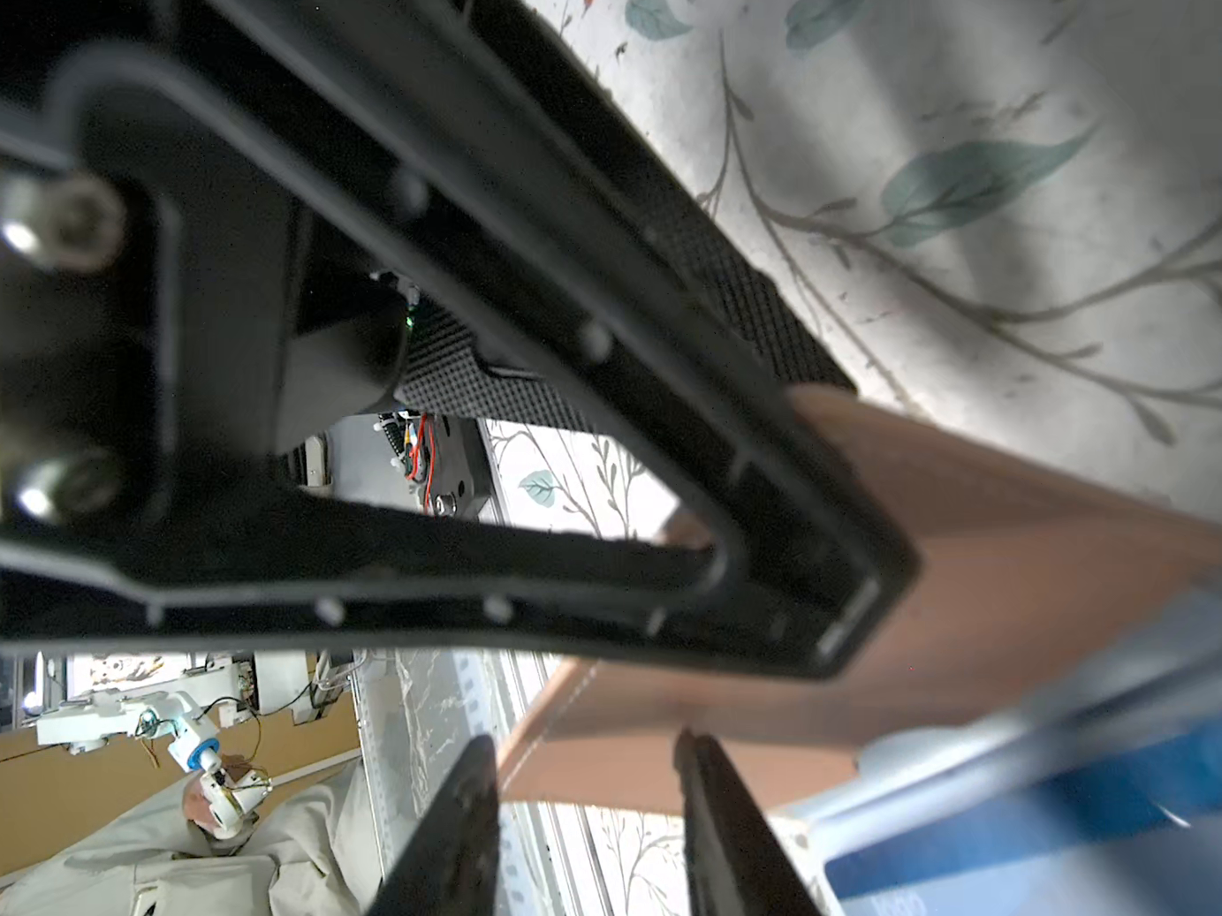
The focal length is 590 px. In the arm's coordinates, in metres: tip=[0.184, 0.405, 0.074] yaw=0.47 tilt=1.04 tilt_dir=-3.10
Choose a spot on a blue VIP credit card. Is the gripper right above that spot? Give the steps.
Blue VIP credit card: at (1210, 854)
Going straight down, the gripper lands at: (588, 771)
Offset right in the picture ~ 0.060 m
Offset up in the picture ~ 0.005 m (as if seen from straight overhead; perspective puts the point's pixel below the landing spot)
Picture right, in the arm's axes = (cos(yaw), sin(yaw)) = (cos(0.47), sin(0.47)) = (0.892, 0.453)
Picture up, in the arm's axes = (-sin(yaw), cos(yaw)) = (-0.453, 0.892)
Move = offset right * picture right + offset up * picture up = 0.060 * (0.892, 0.453) + 0.005 * (-0.453, 0.892) = (0.051, 0.032) m
Target = tip + move = (0.184, 0.405) + (0.051, 0.032) = (0.235, 0.437) m
Distance to move = sqrt(0.051**2 + 0.032**2) = 0.060 m
Lined up (within 0.02 m)? 0.060 >= 0.02, so no
